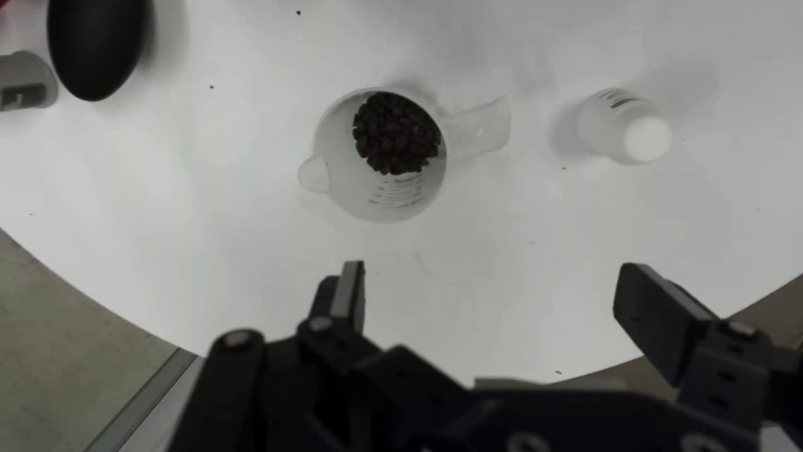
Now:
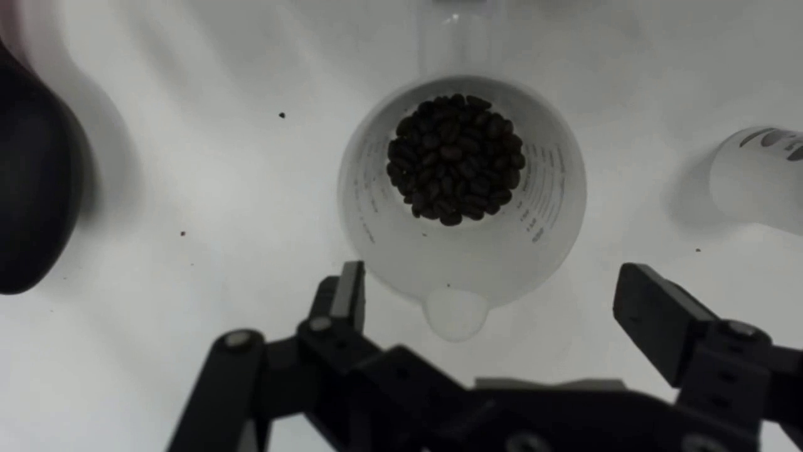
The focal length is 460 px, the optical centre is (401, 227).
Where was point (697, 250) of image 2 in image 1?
[560, 171]
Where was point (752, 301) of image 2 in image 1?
[588, 213]
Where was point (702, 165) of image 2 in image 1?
[573, 112]
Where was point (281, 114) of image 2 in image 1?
[297, 12]
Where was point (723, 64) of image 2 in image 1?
[599, 44]
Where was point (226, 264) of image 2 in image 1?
[239, 117]
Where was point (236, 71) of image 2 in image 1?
out of view
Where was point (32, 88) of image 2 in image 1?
out of view
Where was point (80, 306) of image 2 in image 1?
[126, 127]
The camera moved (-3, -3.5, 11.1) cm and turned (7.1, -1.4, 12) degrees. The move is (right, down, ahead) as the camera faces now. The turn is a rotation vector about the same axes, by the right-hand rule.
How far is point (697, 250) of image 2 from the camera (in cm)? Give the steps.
Match in image 1: (560, 171)
Lens distortion: small
Corrected for the turn = (560, 171) rotated by (-7.1, 1.4, -12) degrees = (561, 195)
Parallax in x = 561 - 697 = -136 px
Pixels from centre = 561 - 401 = 160 px
Depth = (focal length × move right - pixels from centre × move ahead) / parallax = (460 × (-3) - 160 × 11.1) / (-136) = (-1380 - 1776) / (-136) = -3156 / (-136) = 23.2 cm
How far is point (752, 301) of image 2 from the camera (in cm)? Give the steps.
Match in image 1: (588, 213)
Lens distortion: small
Corrected for the turn = (588, 213) rotated by (-7.1, 1.4, -12) degrees = (600, 230)
Parallax in x = 600 - 752 = -152 px
Pixels from centre = 600 - 401 = 199 px
Depth = (focal length × move right - pixels from centre × move ahead) / parallax = (460 × (-3) - 199 × 11.1) / (-152) = (-1380 - 2208.9) / (-152) = -3588.9 / (-152) = 23.6 cm
